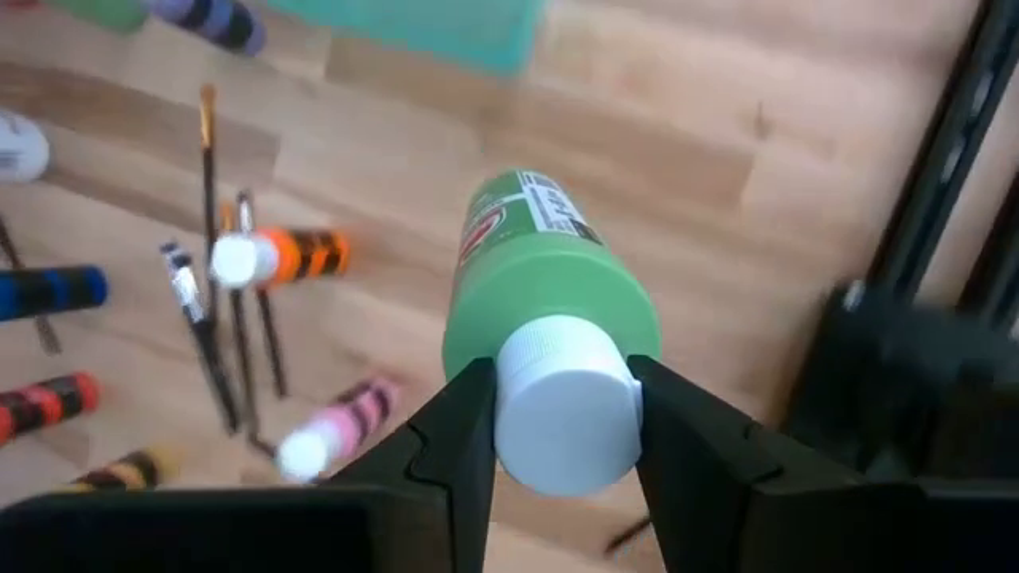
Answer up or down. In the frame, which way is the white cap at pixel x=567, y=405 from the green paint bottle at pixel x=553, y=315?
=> down
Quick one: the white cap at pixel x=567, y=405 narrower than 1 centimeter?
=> no
